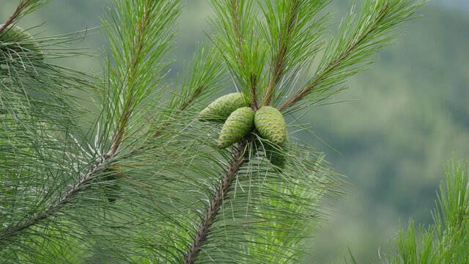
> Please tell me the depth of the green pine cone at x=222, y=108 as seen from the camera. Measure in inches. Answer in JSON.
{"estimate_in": 37.4}
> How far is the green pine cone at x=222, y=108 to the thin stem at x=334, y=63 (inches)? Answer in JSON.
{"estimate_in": 7.6}
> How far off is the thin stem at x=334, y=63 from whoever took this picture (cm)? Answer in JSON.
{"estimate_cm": 103.4}
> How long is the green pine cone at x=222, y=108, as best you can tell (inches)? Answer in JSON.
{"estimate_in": 2.6}
